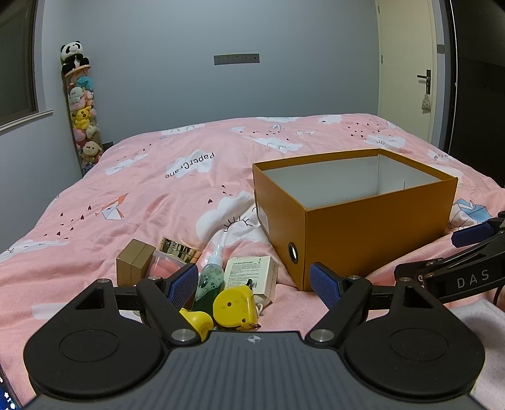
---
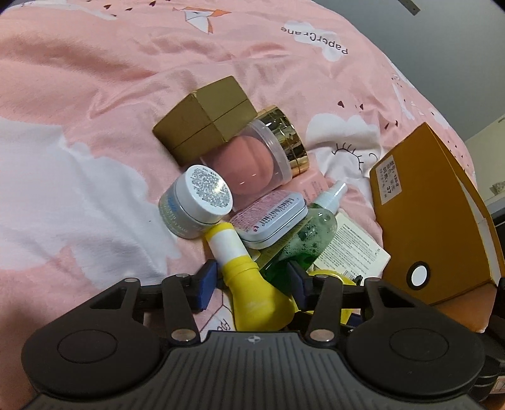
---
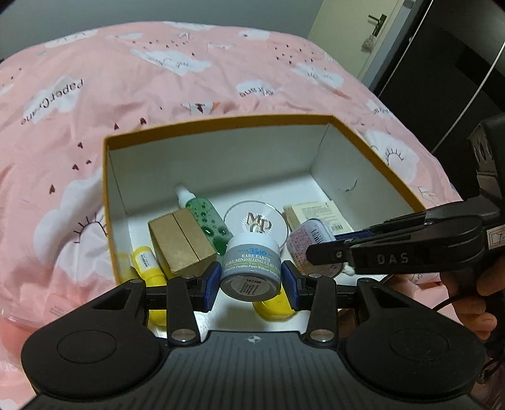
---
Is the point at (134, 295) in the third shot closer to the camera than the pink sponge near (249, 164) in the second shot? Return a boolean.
True

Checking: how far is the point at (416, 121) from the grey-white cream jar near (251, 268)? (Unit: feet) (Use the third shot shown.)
About 7 feet.

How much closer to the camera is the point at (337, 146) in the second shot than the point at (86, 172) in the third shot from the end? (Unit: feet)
5 feet.

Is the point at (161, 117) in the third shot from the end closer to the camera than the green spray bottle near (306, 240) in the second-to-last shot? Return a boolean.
False

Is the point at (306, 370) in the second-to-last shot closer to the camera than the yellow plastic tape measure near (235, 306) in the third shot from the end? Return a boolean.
True

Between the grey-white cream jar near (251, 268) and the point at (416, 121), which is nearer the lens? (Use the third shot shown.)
The grey-white cream jar near (251, 268).

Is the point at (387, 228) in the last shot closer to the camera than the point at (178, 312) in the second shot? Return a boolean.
False

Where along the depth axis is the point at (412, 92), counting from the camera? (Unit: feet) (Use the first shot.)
About 6 feet.

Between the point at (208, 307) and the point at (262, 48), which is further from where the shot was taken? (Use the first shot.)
The point at (262, 48).

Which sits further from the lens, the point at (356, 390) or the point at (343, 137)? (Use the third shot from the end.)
The point at (343, 137).

